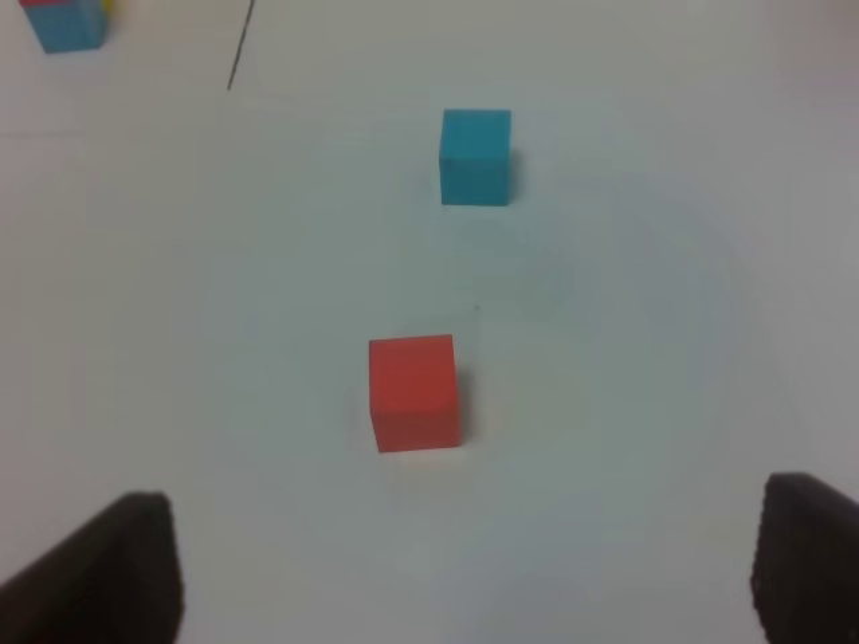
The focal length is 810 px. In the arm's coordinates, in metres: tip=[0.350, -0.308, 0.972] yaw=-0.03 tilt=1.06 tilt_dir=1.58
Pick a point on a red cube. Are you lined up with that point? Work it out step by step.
Red cube: pixel (414, 392)
Going straight down, the gripper lands: below the image
Error right in the image: about -0.023 m
Error up in the image: about 0.153 m
Image right, in the arm's axes = (cos(yaw), sin(yaw)) = (cos(-0.03), sin(-0.03)) = (1.000, -0.030)
Image up, in the arm's axes = (-sin(yaw), cos(yaw)) = (0.030, 1.000)
Move = error right * image right + error up * image up = -0.023 * (1.000, -0.030) + 0.153 * (0.030, 1.000) = (-0.018, 0.154) m
New position = tip + move = (0.350, -0.308) + (-0.018, 0.154) = (0.332, -0.154) m
Length of the move = sqrt((-0.018)^2 + 0.154^2) = 0.155 m
Lined up (within 0.02 m)? 0.155 >= 0.02, so no
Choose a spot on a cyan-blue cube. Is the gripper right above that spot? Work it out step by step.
Cyan-blue cube: pixel (477, 157)
Going straight down, the gripper lands: below the image
Error right in the image: about 0.013 m
Error up in the image: about 0.309 m
Image right, in the arm's axes = (cos(yaw), sin(yaw)) = (cos(-0.03), sin(-0.03)) = (1.000, -0.030)
Image up, in the arm's axes = (-sin(yaw), cos(yaw)) = (0.030, 1.000)
Move = error right * image right + error up * image up = 0.013 * (1.000, -0.030) + 0.309 * (0.030, 1.000) = (0.022, 0.309) m
New position = tip + move = (0.350, -0.308) + (0.022, 0.309) = (0.372, 0.001) m
Length of the move = sqrt(0.022^2 + 0.309^2) = 0.310 m
Lined up (within 0.02 m)? 0.310 >= 0.02, so no
